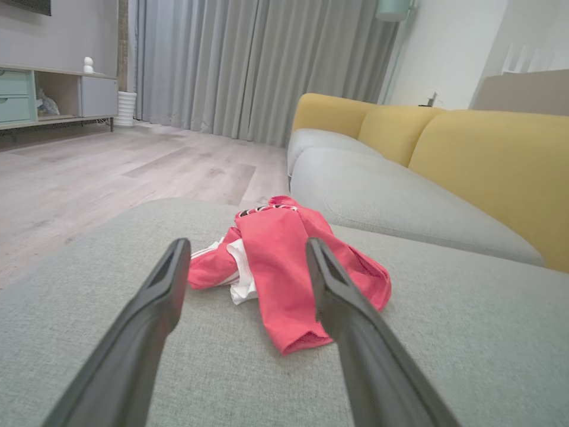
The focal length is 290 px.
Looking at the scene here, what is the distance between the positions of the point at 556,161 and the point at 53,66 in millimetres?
3117

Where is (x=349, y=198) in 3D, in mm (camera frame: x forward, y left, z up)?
(785, -169, 39)

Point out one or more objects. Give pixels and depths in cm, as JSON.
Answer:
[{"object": "garment", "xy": [283, 266], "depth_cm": 25.9}]

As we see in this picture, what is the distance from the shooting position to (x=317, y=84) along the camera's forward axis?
3.559 meters

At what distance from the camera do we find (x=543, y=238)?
0.816 m

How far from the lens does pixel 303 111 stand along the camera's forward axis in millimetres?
2899

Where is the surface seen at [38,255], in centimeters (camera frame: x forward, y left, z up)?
(80.8, 77.7, -13.3)

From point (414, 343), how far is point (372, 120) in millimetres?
2527

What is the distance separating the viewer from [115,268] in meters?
0.279

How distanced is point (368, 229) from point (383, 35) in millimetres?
3491

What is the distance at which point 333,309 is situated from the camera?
0.083 metres

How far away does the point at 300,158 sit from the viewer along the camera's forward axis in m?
1.574

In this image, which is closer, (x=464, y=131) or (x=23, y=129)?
(x=464, y=131)

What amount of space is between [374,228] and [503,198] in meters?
0.575

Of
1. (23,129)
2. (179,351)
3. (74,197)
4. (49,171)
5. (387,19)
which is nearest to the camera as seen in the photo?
(179,351)

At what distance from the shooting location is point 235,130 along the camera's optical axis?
371.3 cm

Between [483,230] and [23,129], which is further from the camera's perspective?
[23,129]

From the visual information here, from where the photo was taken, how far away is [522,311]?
0.352 meters
